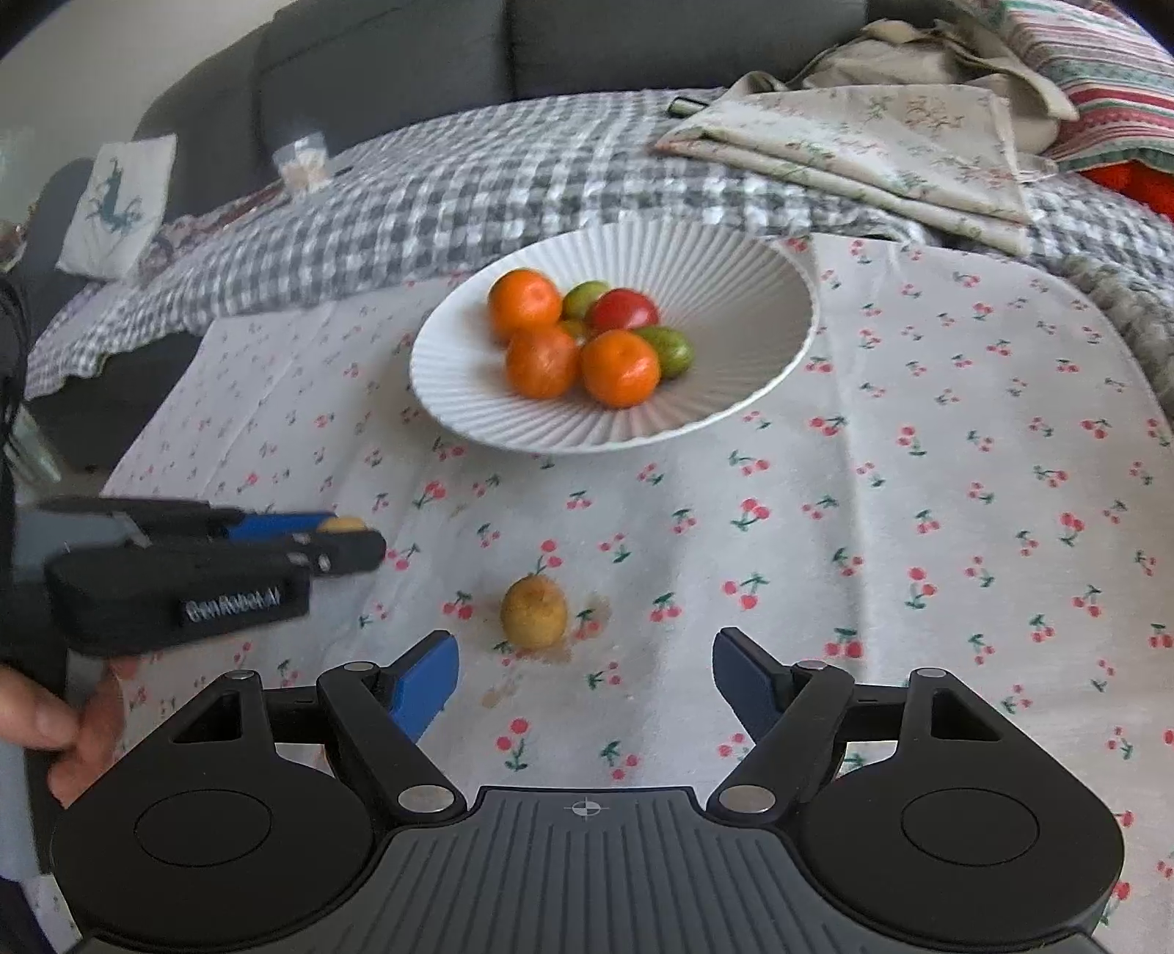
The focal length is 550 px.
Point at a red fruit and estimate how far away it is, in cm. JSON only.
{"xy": [625, 310], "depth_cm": 27.8}
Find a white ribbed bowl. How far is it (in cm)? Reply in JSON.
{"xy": [743, 303], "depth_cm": 27.7}
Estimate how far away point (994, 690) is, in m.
0.15
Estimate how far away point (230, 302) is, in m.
0.47
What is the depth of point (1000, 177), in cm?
28.3
